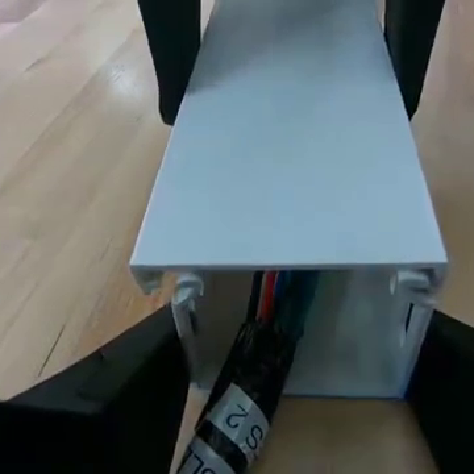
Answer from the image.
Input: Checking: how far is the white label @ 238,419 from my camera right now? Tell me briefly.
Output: Somewhere near 90 millimetres.
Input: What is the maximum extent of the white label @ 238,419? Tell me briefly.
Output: 13 millimetres end to end.
